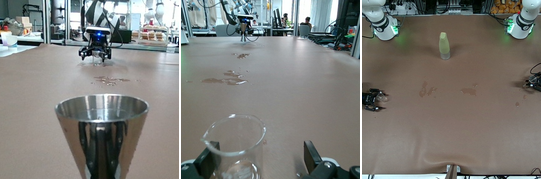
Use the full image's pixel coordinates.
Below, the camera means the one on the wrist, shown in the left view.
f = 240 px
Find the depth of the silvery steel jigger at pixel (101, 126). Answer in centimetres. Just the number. 10.1
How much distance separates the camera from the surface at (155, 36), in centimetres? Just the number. 252.8
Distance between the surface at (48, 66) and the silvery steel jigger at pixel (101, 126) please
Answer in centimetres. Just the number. 91.9
